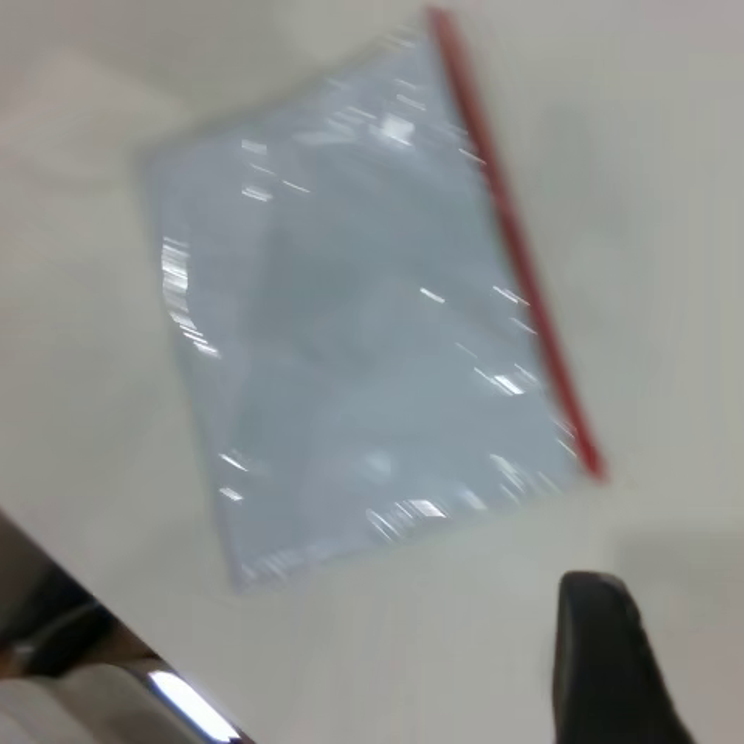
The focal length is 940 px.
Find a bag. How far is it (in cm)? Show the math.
Position in the image: (358, 310)
Opposite edges: (271, 103), (420, 531)
Apparent span = sqrt((420 - 271)**2 + (531 - 103)**2) = 453 px
Physical span ~ 30.3 cm
Distance = focal length * physical span / apparent span = 940 * 30.3 / 453 = 62.9 cm
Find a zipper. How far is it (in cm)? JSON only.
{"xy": [521, 264], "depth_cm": 57.6}
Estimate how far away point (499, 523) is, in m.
0.555
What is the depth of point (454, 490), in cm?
56.3
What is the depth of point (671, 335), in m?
0.547
